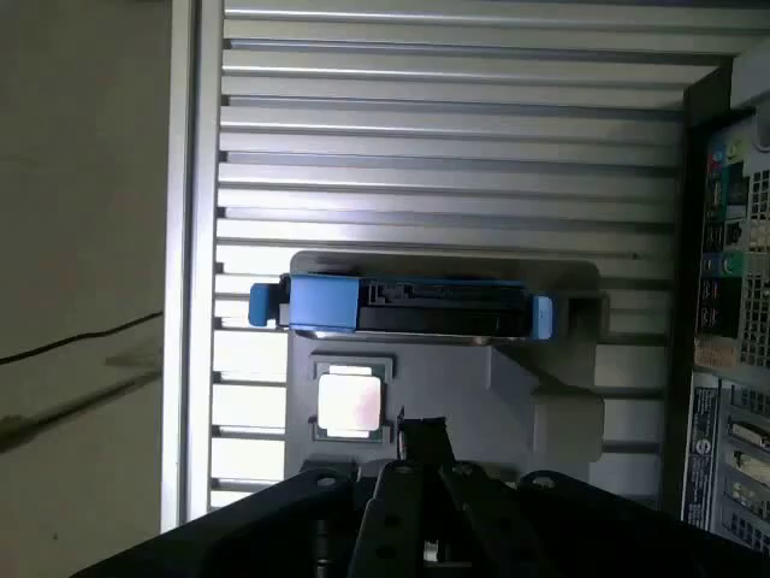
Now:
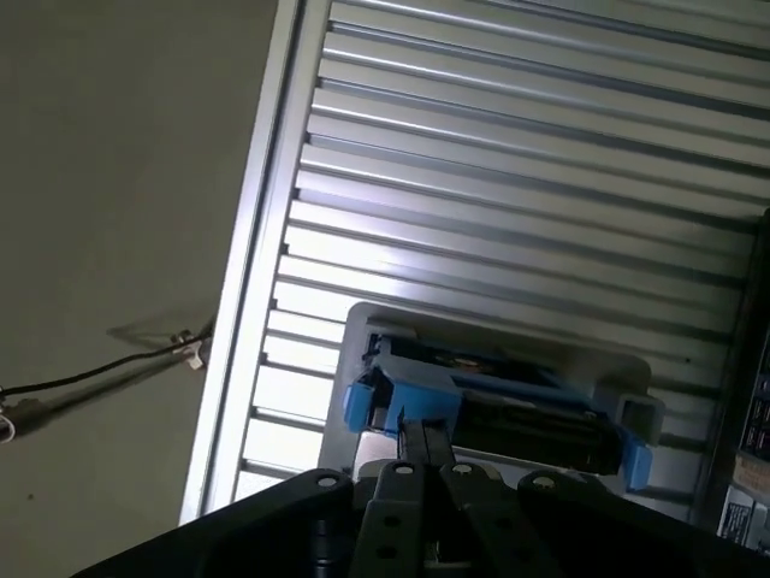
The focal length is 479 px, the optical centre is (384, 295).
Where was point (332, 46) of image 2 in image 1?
[233, 7]
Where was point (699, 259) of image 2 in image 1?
[629, 155]
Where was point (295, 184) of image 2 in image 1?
[219, 148]
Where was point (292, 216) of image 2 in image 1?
[222, 178]
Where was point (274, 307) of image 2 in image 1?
[221, 272]
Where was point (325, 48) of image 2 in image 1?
[226, 9]
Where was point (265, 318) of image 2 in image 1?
[213, 284]
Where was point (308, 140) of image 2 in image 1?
[226, 103]
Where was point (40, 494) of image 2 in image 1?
[54, 533]
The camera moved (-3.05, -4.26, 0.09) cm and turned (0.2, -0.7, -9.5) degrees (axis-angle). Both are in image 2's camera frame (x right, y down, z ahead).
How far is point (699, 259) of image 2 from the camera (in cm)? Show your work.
Match in image 1: (629, 155)
Lens distortion: small
Without the rotation = (629, 155) rotated by (-0.2, 0.7, 9.5) degrees = (656, 199)
Shift in y = 199 - 259 = -60 px
Pixels from centre = 199 - 295 = -96 px
Depth = (focal length * move down - pixels from centre * move ahead) / shift = (479 * (-4.26) - (-96) * 0.09) / (-60) = (-2040.54 - (-8.64)) / (-60) = -2031.9 / (-60) = 33.9 cm
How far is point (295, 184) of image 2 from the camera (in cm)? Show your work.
Match in image 1: (219, 148)
Lens distortion: small
Without the rotation = (219, 148) rotated by (-0.2, 0.7, 9.5) degrees = (252, 126)
Shift in y = 126 - 184 = -58 px
Pixels from centre = 126 - 295 = -169 px
Depth = (focal length * move down - pixels from centre * move ahead) / shift = (479 * (-4.26) - (-169) * 0.09) / (-58) = (-2040.54 - (-15.21)) / (-58) = -2025.33 / (-58) = 34.9 cm
